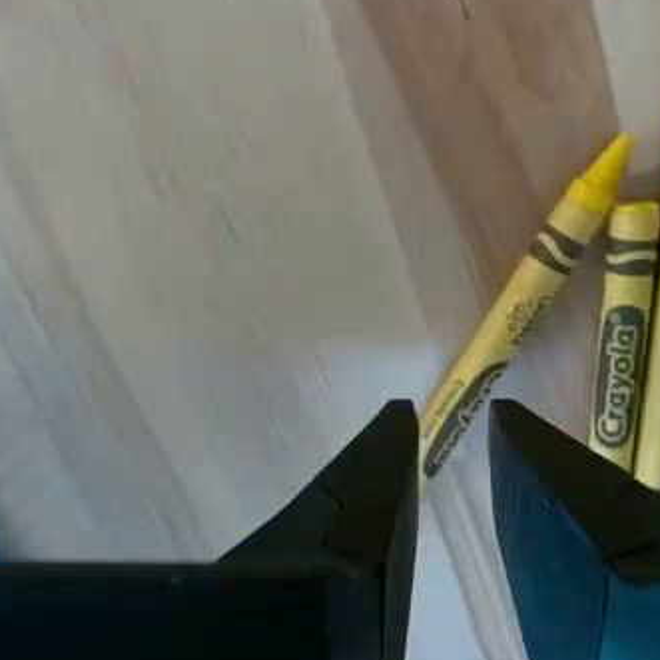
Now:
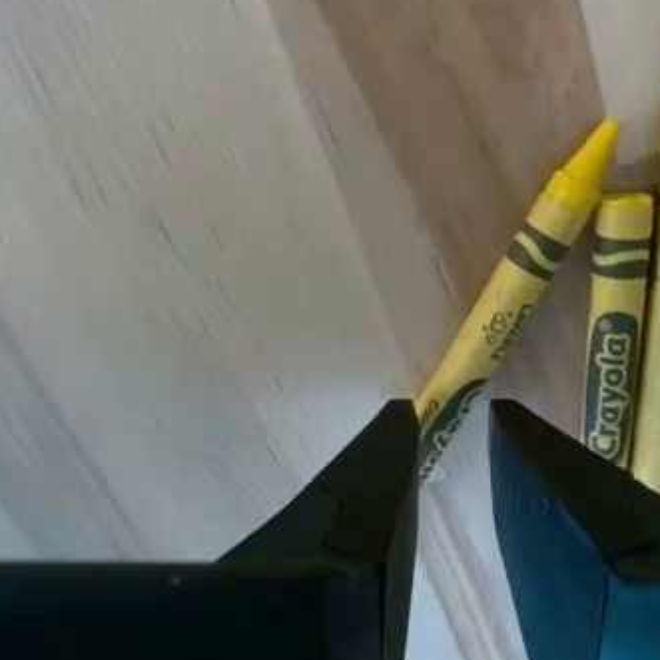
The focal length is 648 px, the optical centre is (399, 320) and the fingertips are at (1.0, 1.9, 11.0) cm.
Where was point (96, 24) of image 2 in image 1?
[184, 45]
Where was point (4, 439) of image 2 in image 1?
[74, 406]
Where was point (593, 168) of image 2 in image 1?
[608, 176]
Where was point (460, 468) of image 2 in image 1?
[475, 452]
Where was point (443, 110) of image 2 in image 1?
[477, 123]
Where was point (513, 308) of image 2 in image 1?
[533, 299]
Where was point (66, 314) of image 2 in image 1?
[138, 296]
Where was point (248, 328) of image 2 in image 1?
[295, 310]
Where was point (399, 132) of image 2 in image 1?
[438, 142]
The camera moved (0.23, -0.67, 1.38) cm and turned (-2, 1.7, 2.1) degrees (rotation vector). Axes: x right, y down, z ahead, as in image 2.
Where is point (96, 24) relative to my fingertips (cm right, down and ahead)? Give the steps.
In image 1: (184, 45)
Lens distortion: small
Corrected for the turn = (184, 45) rotated by (2, -1.7, -2.1) degrees = (148, 23)
Disparity in x = 148 - 96 = 52 px
Pixels from centre = 148 - 399 = -251 px
Depth = (focal length * move right - pixels from centre * move ahead) / disparity = (648 * 0.23 - (-251) * 1.38) / 52 = (149.04 - (-346.38)) / 52 = 495.42 / 52 = 9.5 cm
Right of the camera = (x - centre x) * depth / focal length = (96 - 399) * 9.5 / 648 = -4.4 cm
Down from the camera = (y - centre y) * depth / focal length = (24 - 320) * 9.5 / 648 = -4.3 cm
From the fingertips = (right, down, depth) - fingertips = (-4.4, -4.3, 9.5) - (1.0, 1.9, 11.0) = (-5.4, -6.2, -1.5) cm
Between the fingers? no
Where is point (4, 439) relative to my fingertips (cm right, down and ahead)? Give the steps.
In image 1: (74, 406)
Lens distortion: small
Corrected for the turn = (74, 406) rotated by (2, -1.7, -2.1) degrees = (54, 397)
Disparity in x = 54 - 4 = 50 px
Pixels from centre = 54 - 399 = -345 px
Depth = (focal length * move right - pixels from centre * move ahead) / disparity = (648 * 0.23 - (-345) * 1.38) / 50 = (149.04 - (-476.1)) / 50 = 625.14 / 50 = 12.5 cm
Right of the camera = (x - centre x) * depth / focal length = (4 - 399) * 12.5 / 648 = -7.6 cm
Down from the camera = (y - centre y) * depth / focal length = (439 - 320) * 12.5 / 648 = 2.3 cm
From the fingertips = (right, down, depth) - fingertips = (-7.6, 2.3, 12.5) - (1.0, 1.9, 11.0) = (-8.6, 0.4, 1.5) cm
Between the fingers? no
